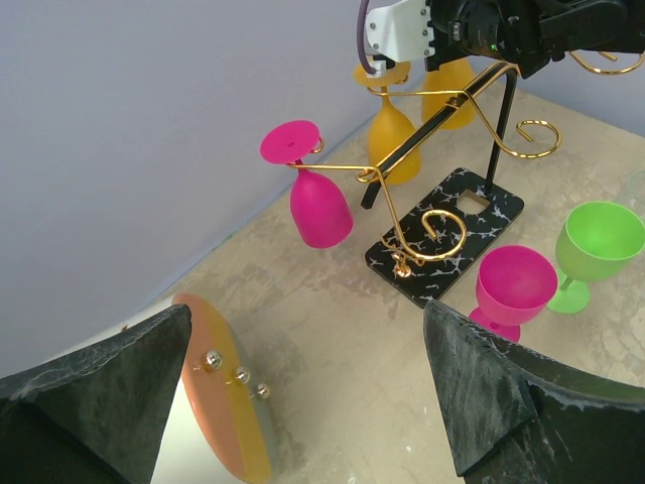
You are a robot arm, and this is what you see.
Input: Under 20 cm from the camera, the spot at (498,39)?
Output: No.
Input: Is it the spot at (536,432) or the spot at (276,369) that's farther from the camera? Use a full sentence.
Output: Out of the spot at (536,432) and the spot at (276,369), the one further from the camera is the spot at (276,369).
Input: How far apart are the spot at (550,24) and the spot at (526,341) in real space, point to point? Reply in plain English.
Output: Straight-line distance, the spot at (550,24) to the spot at (526,341): 41.9 cm.
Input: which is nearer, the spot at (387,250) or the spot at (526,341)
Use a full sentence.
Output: Comparing the spot at (387,250) and the spot at (526,341), the smaller distance from the camera belongs to the spot at (526,341).
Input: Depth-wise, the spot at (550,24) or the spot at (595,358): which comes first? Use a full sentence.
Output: From the camera's viewpoint, the closer of the spot at (550,24) and the spot at (595,358) is the spot at (550,24).
